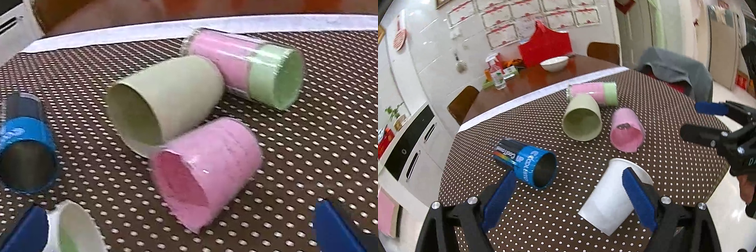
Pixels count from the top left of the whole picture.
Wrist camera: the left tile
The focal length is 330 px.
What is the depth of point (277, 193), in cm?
25.4
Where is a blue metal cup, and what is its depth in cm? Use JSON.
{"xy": [25, 144], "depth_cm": 29.2}
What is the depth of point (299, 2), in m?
0.629
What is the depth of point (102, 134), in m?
0.366
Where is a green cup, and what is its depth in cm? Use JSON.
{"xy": [164, 104], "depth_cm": 28.0}
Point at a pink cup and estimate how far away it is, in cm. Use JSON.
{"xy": [206, 170], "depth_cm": 22.0}
